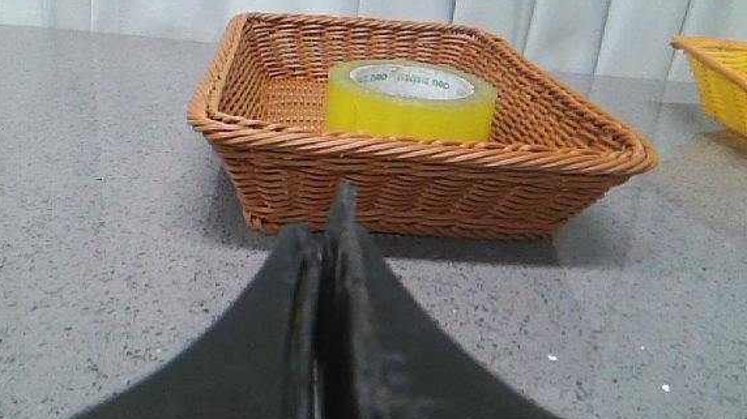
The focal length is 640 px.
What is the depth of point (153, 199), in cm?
37.0
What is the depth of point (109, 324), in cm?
26.2
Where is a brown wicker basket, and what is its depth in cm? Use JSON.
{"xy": [556, 153], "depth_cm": 30.8}
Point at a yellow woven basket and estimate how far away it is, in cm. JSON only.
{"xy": [716, 85], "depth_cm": 58.4}
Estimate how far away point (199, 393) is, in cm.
6.5
